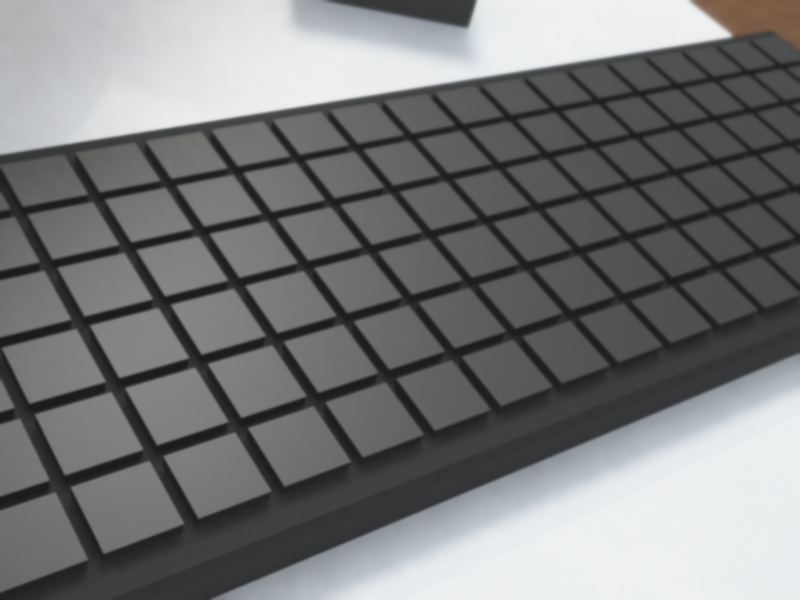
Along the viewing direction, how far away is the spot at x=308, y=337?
25.2 centimeters
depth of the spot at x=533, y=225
30.4 centimeters
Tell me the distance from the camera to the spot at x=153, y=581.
20.3 centimeters
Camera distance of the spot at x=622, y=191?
32.6 centimeters
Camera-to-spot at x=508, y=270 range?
28.9 centimeters
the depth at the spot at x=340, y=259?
27.8 centimeters
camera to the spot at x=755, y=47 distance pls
42.0 centimeters
